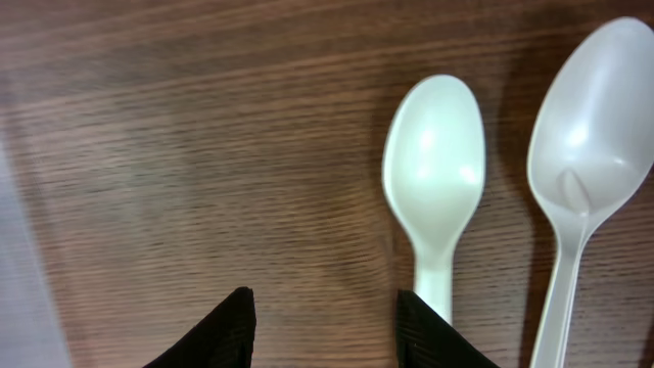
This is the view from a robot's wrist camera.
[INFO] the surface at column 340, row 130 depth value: 4.7 inches
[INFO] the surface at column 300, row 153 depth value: 4.8 inches
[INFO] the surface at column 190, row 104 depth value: 4.8 inches
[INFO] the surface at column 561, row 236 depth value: 4.4 inches
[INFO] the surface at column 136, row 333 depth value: 5.4 inches
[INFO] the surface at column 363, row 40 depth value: 4.5 inches
